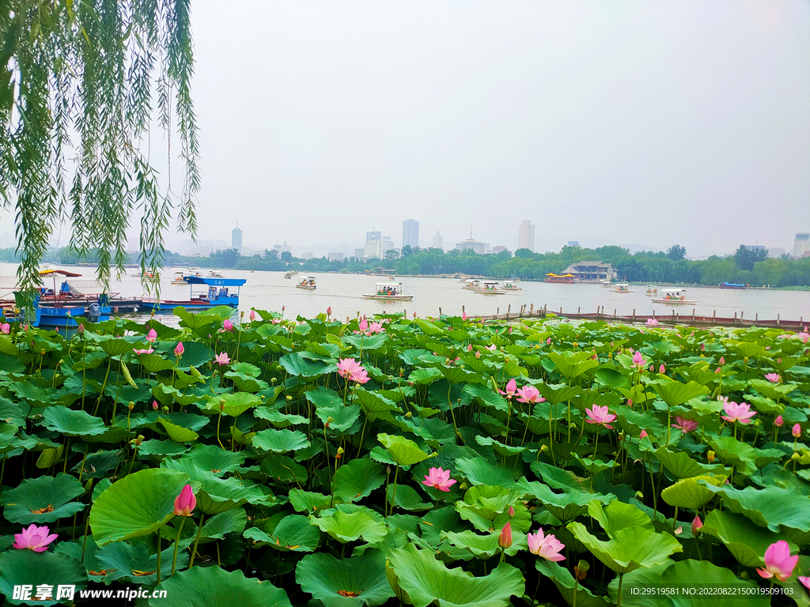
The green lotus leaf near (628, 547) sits 1.93 m from the camera.
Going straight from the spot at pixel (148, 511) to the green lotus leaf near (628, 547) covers 1.73 m.
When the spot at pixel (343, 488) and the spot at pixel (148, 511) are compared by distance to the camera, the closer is the spot at pixel (148, 511).
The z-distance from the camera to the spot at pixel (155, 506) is 1.91 m.
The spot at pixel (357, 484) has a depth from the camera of 2.83 m.
